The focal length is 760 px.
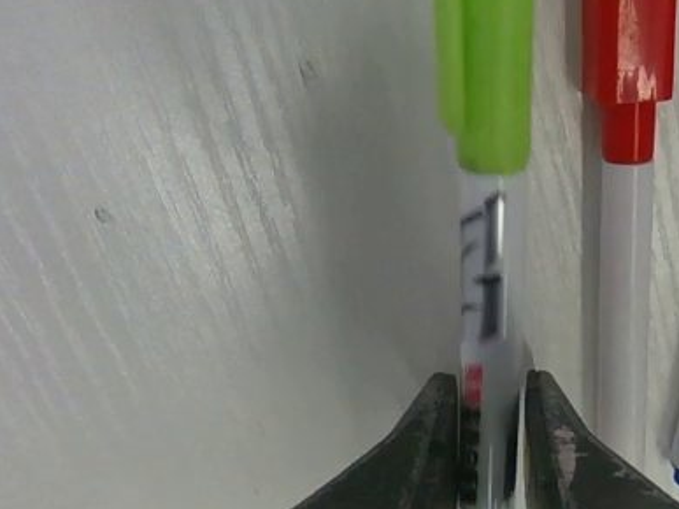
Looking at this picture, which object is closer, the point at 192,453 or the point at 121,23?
the point at 121,23

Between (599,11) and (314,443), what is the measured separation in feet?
0.315

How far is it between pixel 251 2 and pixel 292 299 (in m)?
0.051

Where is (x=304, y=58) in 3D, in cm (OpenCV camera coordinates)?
(-0.5, -3.2, 12.8)

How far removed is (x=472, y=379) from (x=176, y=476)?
6.9 centimetres

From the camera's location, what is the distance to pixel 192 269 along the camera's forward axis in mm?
142

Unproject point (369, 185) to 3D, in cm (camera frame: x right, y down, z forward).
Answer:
(0.6, -1.2, 13.4)

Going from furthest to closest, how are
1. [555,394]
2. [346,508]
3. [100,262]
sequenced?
[100,262]
[555,394]
[346,508]

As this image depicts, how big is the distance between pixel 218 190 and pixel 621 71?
70 mm

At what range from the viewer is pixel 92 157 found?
0.136 meters

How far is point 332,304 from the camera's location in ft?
0.468

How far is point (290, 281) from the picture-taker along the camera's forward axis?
14.1 cm

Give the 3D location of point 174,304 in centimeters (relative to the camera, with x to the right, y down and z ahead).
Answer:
(-2.9, 0.9, 14.4)

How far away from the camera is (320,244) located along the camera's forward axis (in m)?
0.139

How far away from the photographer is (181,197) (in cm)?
13.7

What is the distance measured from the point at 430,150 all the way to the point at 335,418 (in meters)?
0.056

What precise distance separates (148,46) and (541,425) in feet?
0.279

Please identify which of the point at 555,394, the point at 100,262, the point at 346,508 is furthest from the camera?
the point at 100,262

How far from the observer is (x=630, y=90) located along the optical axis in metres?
0.116

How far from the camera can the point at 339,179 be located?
0.134 m

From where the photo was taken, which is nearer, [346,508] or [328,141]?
[346,508]

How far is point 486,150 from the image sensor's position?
105 millimetres

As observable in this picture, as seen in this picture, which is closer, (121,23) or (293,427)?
(121,23)
